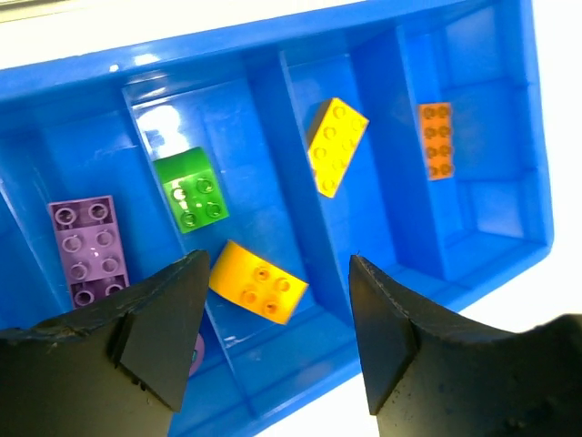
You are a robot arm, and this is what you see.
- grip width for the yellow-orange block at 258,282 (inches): 1.2
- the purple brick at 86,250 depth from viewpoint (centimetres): 19.8
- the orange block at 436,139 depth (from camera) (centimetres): 29.7
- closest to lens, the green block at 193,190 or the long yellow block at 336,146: green block
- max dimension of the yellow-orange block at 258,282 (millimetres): 58
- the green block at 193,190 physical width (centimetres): 3.1
